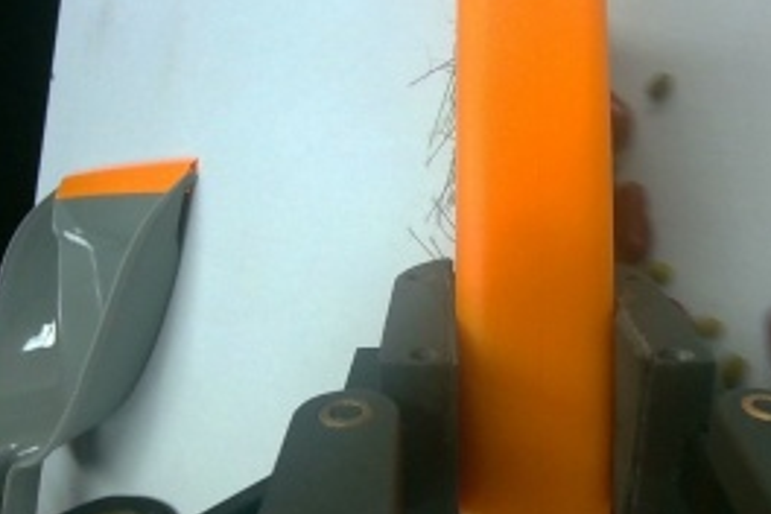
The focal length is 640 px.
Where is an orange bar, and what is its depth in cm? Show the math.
Location: (535, 284)
Edges: (457, 303), (611, 303)
Size in the image = 611 - 457 = 154 px
Real size ≈ 2.1 cm
Distance from the camera = focal length · real size / size in the image = 640 · 2.1 / 154 = 8.7 cm
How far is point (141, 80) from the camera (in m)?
0.323
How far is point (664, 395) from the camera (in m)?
0.076
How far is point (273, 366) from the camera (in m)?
0.220
